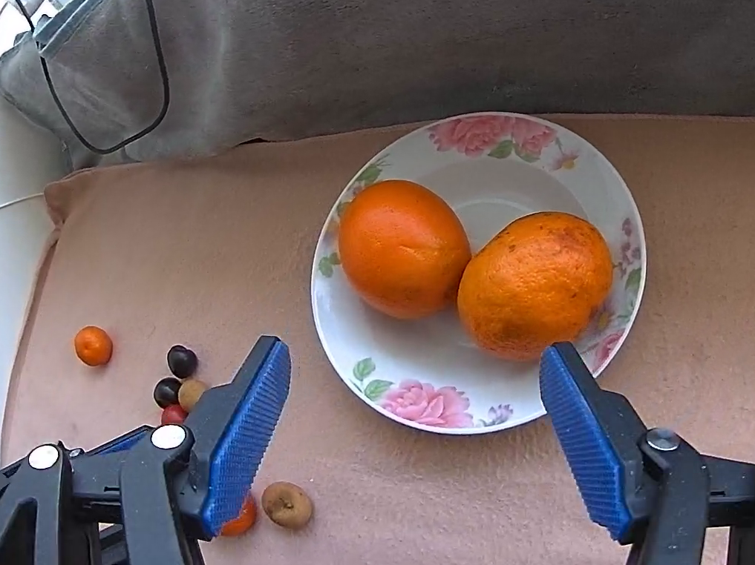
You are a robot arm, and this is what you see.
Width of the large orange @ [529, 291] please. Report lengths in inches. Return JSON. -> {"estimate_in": 2.7}
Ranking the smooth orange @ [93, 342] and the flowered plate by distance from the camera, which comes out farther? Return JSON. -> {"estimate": "smooth orange"}
